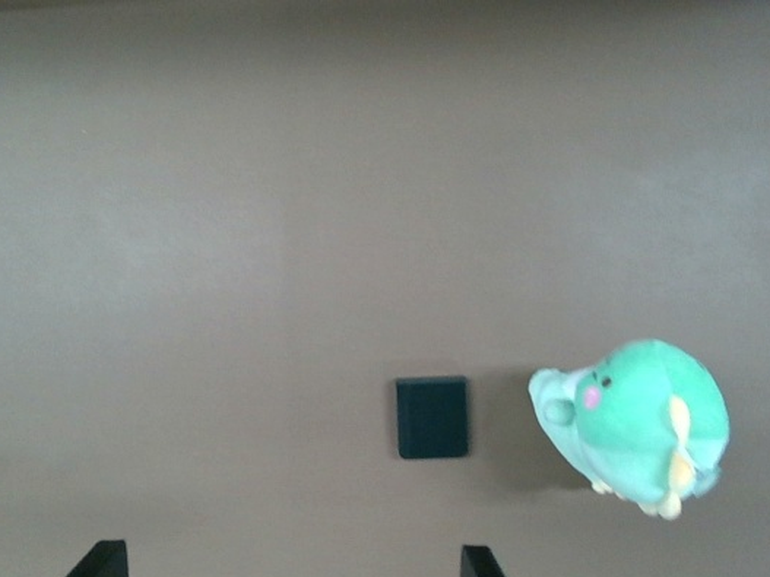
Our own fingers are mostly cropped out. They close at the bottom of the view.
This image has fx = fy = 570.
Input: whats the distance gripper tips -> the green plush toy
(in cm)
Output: Estimated at 33.2 cm.
